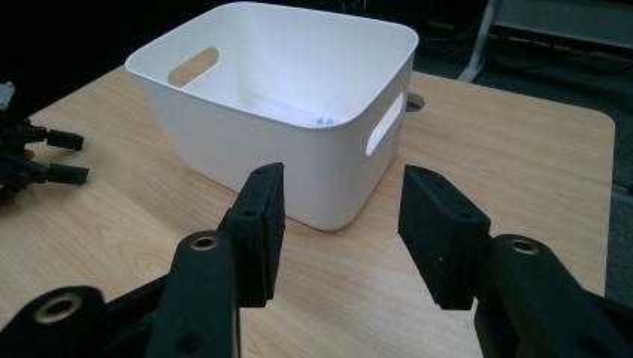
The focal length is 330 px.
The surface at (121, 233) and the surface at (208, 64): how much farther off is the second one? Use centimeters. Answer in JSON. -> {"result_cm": 24.4}
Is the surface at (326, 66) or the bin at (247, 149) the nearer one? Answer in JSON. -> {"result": "bin at (247, 149)"}
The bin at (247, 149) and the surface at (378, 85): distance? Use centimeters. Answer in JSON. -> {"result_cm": 18.0}
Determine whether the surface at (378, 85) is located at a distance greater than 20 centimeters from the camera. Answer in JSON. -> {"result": true}
